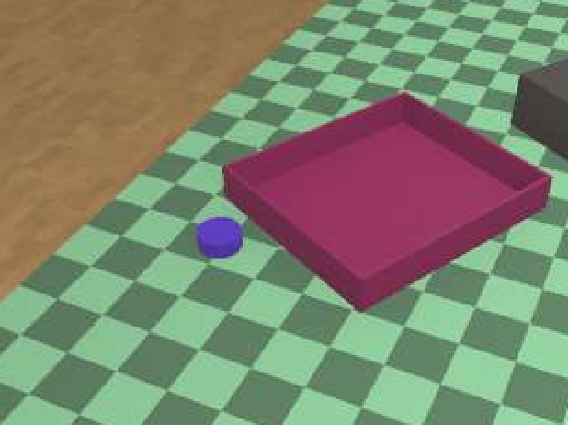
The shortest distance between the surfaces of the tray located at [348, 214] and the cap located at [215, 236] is 1 inch.
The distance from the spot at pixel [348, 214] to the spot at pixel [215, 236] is 6 inches.
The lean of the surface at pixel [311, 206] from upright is 90°.
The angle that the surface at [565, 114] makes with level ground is 89°.
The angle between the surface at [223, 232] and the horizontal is 1°.
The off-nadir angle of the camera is 53°.
